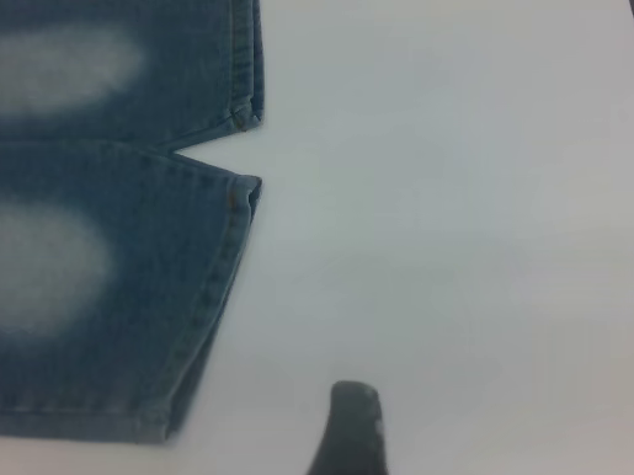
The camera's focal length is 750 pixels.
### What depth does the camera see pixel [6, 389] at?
44.9 cm

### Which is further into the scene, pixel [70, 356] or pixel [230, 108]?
pixel [230, 108]

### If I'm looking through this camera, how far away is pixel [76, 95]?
58.4 cm

